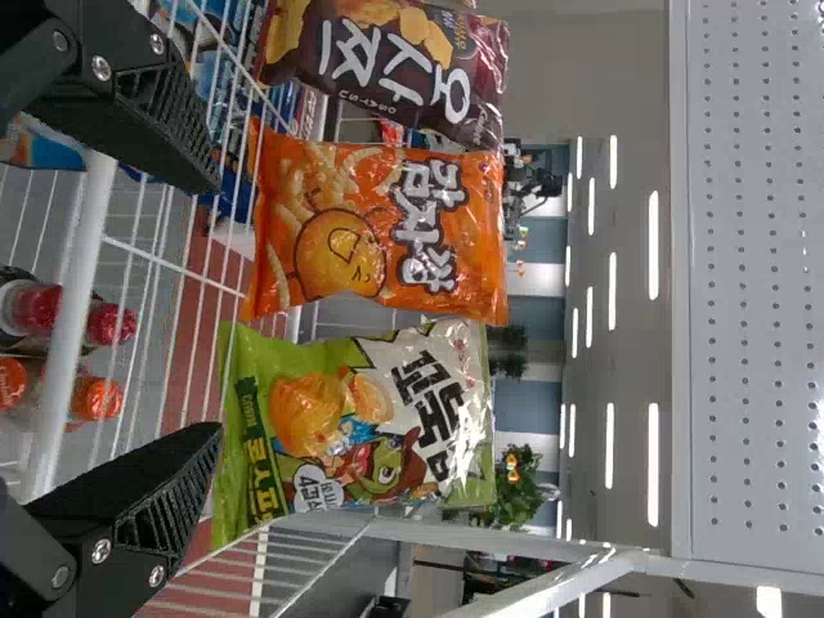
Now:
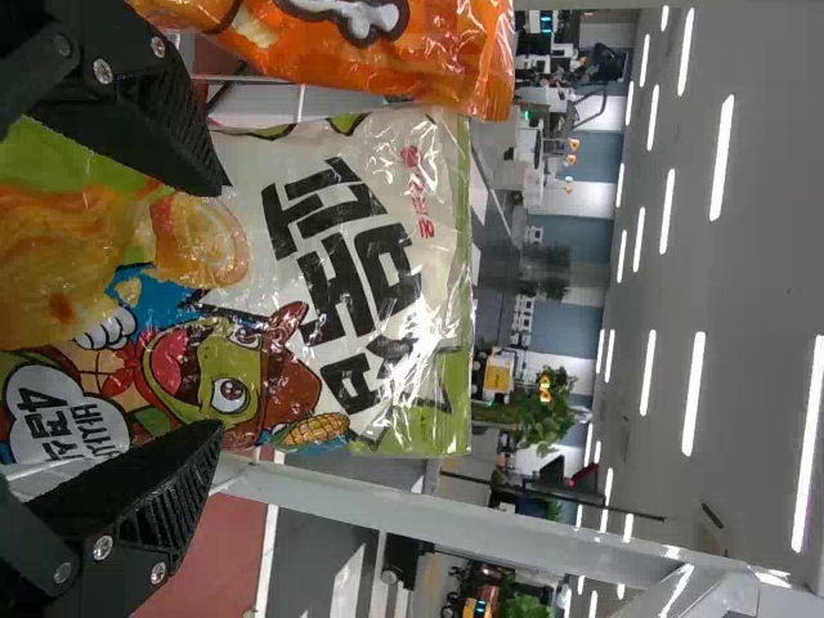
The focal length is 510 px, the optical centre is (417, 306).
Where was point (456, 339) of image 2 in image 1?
[485, 439]
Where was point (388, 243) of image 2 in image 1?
[453, 393]
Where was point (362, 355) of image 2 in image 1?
[444, 451]
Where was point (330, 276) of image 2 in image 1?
[429, 412]
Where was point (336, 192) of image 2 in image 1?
[427, 369]
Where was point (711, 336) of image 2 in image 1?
[661, 408]
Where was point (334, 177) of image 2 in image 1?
[424, 360]
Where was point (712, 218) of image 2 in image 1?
[652, 296]
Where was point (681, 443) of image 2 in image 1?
[647, 510]
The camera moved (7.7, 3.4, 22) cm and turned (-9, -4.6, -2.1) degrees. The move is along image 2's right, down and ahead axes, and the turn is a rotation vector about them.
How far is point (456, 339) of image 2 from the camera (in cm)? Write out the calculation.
Same point in image 1: (485, 439)
Lens distortion: small
Corrected for the turn = (485, 439) rotated by (9, 4.6, 2.1) degrees = (521, 360)
Parallax in x = 521 - 456 = 65 px
Pixels from centre = 521 - 417 = 104 px
Depth = (focal length * move right - pixels from centre * move ahead) / parallax = (510 * 7.7 - 104 * 22) / 65 = (3927 - 2288) / 65 = 1639 / 65 = 25.2 cm
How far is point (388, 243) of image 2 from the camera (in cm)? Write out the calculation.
Same point in image 1: (453, 393)
Lens distortion: small
Corrected for the turn = (453, 393) rotated by (9, 4.6, 2.1) degrees = (492, 314)
Parallax in x = 492 - 388 = 104 px
Pixels from centre = 492 - 417 = 75 px
Depth = (focal length * move right - pixels from centre * move ahead) / parallax = (510 * 7.7 - 75 * 22) / 104 = (3927 - 1650) / 104 = 2277 / 104 = 21.9 cm
